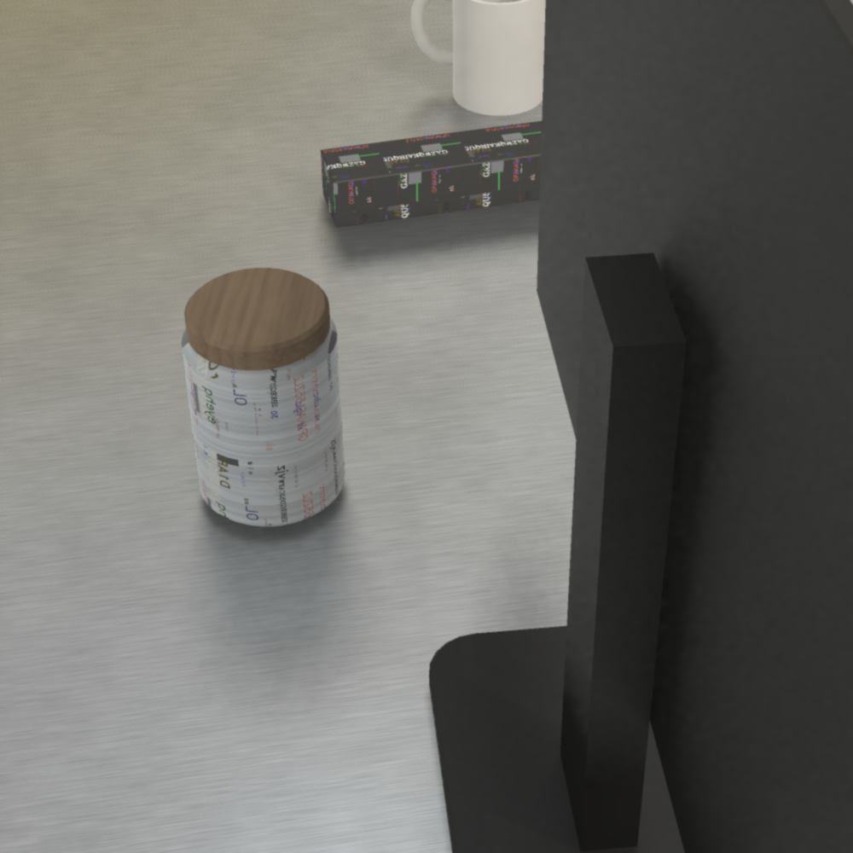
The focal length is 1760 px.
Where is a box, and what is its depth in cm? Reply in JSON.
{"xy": [432, 174], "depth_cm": 116.4}
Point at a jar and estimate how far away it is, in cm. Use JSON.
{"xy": [264, 396], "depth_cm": 88.0}
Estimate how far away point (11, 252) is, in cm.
115.5
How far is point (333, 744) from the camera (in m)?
0.82
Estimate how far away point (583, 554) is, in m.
0.69
